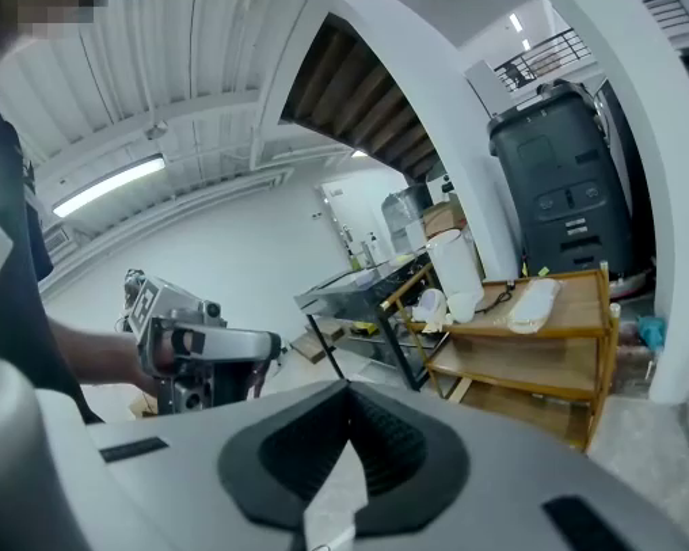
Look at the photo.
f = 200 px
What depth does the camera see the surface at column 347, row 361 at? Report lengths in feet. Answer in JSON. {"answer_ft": 6.6}
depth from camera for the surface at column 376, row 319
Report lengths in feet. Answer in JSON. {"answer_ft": 2.6}
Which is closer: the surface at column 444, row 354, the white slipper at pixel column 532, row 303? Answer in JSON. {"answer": "white slipper at pixel column 532, row 303"}
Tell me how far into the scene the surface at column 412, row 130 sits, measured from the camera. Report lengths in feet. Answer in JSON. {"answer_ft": 7.1}
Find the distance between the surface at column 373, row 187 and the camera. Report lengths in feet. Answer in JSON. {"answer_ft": 13.6}
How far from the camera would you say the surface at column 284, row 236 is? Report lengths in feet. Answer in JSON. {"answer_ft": 11.0}
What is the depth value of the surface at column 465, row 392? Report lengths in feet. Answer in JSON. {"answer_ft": 3.1}
